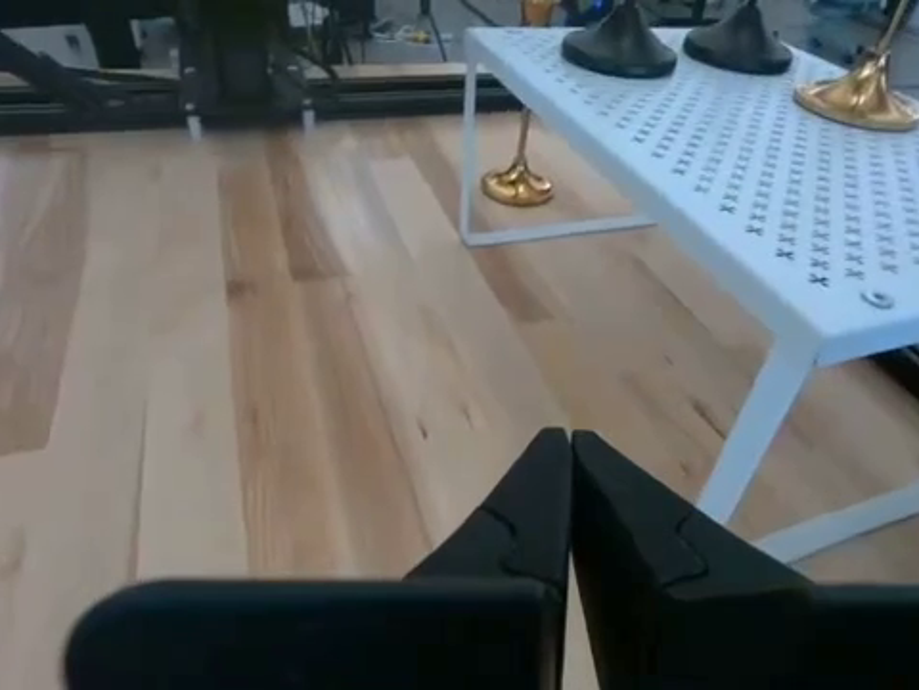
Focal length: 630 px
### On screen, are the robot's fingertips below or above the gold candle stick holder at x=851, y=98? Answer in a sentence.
The robot's fingertips appear below the gold candle stick holder at x=851, y=98 in the photo.

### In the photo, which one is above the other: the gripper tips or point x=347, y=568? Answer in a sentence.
The gripper tips appear above point x=347, y=568 in the photo.

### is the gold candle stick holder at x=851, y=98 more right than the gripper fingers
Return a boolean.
True

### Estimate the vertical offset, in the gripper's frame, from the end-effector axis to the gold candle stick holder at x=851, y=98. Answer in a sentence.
Measured in the wrist cam image, the gold candle stick holder at x=851, y=98's vertical distance from the end effector's aim line is 64 millimetres up.

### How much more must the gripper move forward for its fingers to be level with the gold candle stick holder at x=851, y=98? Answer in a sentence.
In the pointing direction, the distance still to close between the jaws and the gold candle stick holder at x=851, y=98 is 252 millimetres.

